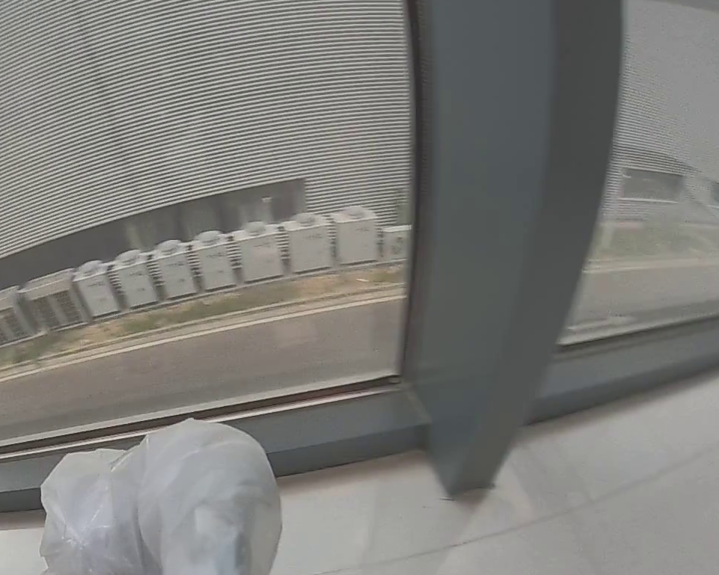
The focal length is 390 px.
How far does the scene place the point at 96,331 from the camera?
1.199 feet

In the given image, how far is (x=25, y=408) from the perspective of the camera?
36.6cm

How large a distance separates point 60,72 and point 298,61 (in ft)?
0.647

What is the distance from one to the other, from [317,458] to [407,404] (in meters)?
0.134

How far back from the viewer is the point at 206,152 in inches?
13.15

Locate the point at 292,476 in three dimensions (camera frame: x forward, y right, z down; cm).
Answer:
(43.9, -7.3, 23.0)

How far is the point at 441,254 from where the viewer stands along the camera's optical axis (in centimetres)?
40.1

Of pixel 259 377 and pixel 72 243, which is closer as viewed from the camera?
pixel 72 243

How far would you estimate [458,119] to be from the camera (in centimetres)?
33.2

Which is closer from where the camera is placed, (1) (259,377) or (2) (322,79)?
(2) (322,79)

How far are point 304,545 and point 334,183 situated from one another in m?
0.378

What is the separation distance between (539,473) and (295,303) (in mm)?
375

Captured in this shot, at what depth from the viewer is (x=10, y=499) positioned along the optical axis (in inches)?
12.70

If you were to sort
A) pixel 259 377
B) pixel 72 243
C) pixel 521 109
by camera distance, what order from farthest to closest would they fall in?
pixel 259 377
pixel 72 243
pixel 521 109

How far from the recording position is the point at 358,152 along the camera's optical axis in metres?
0.381

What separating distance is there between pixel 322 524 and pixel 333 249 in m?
0.304

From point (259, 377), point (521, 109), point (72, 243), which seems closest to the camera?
point (521, 109)

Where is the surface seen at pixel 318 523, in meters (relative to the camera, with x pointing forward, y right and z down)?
(0.390, -0.033, 0.262)

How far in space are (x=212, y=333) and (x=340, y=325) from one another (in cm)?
15.0

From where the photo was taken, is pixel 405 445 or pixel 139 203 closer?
pixel 139 203

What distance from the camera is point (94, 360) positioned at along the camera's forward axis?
379mm

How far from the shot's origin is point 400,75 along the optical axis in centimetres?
36.1

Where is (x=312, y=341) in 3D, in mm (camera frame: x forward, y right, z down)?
(467, -55, 63)
